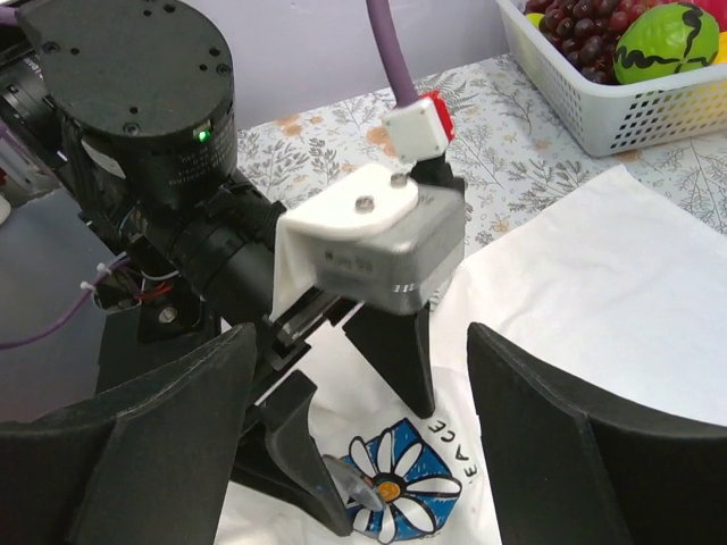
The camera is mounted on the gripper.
> Give me the depth of point 599,444. In meters, please. Leave out the unit.
0.065
> Compute the norm of the vector from point 153,254 to point 164,340. In meters, please. Leave out the unit.
0.089
> Between point 546,442 and point 475,268, which is at greater depth?
point 475,268
> Guess how far point 225,383 is from the lens. In meters, please. Leave out the unit.
0.118
> What's the distance to point 72,390 from the camera position (meters)? Leave out the unit.
0.433
